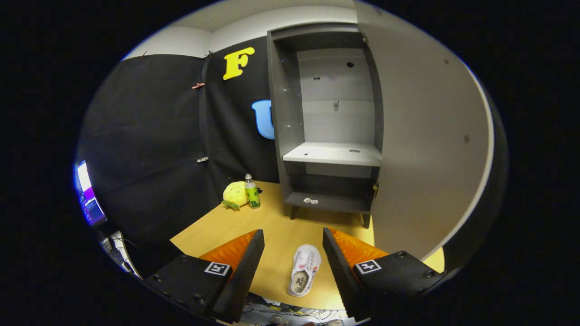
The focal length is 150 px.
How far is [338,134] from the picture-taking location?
0.67 meters

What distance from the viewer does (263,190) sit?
915 mm

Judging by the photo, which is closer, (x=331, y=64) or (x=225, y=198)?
(x=331, y=64)

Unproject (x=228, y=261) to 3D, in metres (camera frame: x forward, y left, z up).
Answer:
(0.082, 0.049, -0.079)

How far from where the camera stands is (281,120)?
0.46 metres

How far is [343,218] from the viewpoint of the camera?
60.5 cm

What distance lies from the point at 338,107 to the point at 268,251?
2.459ft

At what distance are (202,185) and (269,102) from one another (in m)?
0.79

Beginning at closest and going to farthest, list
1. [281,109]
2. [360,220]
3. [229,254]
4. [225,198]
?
1. [229,254]
2. [281,109]
3. [360,220]
4. [225,198]

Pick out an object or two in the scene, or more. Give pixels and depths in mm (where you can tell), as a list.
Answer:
- dark bottom shelf (328, 202): 554 mm
- green-labelled bottle (252, 192): 691 mm
- lit screen (88, 194)
- tall grey shoe cabinet (290, 112): 522 mm

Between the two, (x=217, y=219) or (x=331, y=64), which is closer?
(x=331, y=64)

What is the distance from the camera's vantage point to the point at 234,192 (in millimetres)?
723

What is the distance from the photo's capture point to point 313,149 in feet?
1.94

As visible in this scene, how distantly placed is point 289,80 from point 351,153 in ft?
1.31

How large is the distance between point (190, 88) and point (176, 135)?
1.326ft

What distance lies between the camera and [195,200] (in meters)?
0.86

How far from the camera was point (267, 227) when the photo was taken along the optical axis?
0.59 meters

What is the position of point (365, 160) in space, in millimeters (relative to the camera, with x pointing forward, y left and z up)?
(419, -222, 28)
